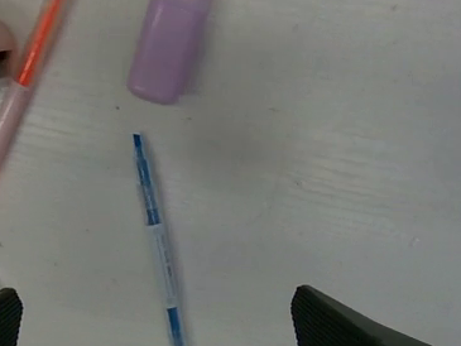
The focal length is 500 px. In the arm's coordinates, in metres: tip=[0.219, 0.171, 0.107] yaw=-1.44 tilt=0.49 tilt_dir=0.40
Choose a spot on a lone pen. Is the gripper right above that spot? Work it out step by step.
Lone pen: at (160, 249)
Where the gripper would land: (187, 183)
Offset right in the image ≈ -0.013 m
Offset up in the image ≈ -0.036 m
Image right, in the arm's axes = (cos(yaw), sin(yaw)) = (cos(-1.44), sin(-1.44)) = (0.130, -0.991)
Image up, in the arm's axes = (-sin(yaw), cos(yaw)) = (0.991, 0.130)
Move = offset right · image right + offset up · image up = -0.013 · (0.130, -0.991) + (-0.036) · (0.991, 0.130) = (-0.037, 0.008) m
Goal = tip + move = (0.219, 0.171) + (-0.037, 0.008) = (0.182, 0.179) m
Length of the move = √((-0.037)² + 0.008²) = 0.038 m
Lined up (within 0.02 m)? 0.038 ≥ 0.02, so no
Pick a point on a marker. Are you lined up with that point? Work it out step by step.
Marker: at (11, 120)
Where the gripper would land: (187, 183)
Offset right in the image ≈ -0.084 m
Offset up in the image ≈ 0.030 m
Image right, in the arm's axes = (cos(yaw), sin(yaw)) = (cos(-1.44), sin(-1.44)) = (0.130, -0.991)
Image up, in the arm's axes = (-sin(yaw), cos(yaw)) = (0.991, 0.130)
Move = offset right · image right + offset up · image up = -0.084 · (0.130, -0.991) + 0.030 · (0.991, 0.130) = (0.019, 0.087) m
Goal = tip + move = (0.219, 0.171) + (0.019, 0.087) = (0.238, 0.258) m
Length of the move = √(0.019² + 0.087²) = 0.089 m
Lined up (within 0.02 m)? 0.089 ≥ 0.02, so no
